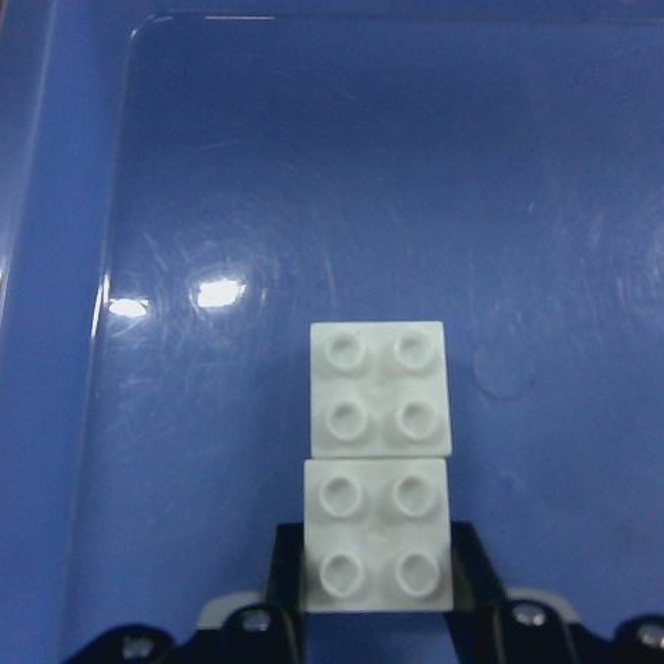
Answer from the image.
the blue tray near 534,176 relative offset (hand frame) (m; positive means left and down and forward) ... (-0.048, -0.101, 0.035)
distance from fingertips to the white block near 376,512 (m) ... 0.030
